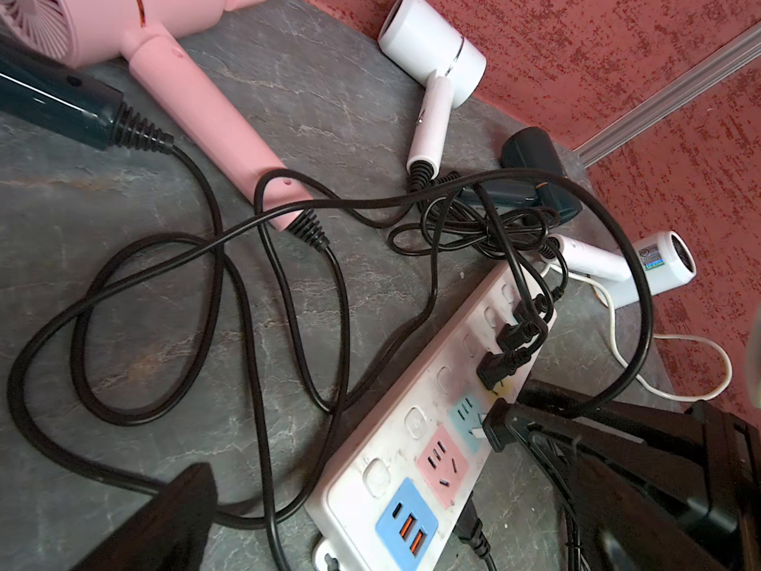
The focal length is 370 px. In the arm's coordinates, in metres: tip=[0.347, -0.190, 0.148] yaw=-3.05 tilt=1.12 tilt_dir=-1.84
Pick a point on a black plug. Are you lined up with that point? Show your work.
Black plug: pixel (496, 366)
Spot straight below the gripper: (237, 490)
Offset right in the picture ~ 0.163 m
Offset up in the picture ~ 0.078 m
Picture right, in the arm's axes = (cos(yaw), sin(yaw)) = (cos(-3.05), sin(-3.05)) = (-0.996, -0.091)
Picture up, in the arm's axes = (-sin(yaw), cos(yaw)) = (0.091, -0.996)
Move = offset right * picture right + offset up * picture up = 0.163 * (-0.996, -0.091) + 0.078 * (0.091, -0.996) = (-0.155, -0.093) m
New position = tip + move = (0.347, -0.190) + (-0.155, -0.093) = (0.192, -0.283) m
Length of the move = sqrt((-0.155)**2 + (-0.093)**2) = 0.181 m
Lined up (within 0.02 m)? 0.181 >= 0.02, so no
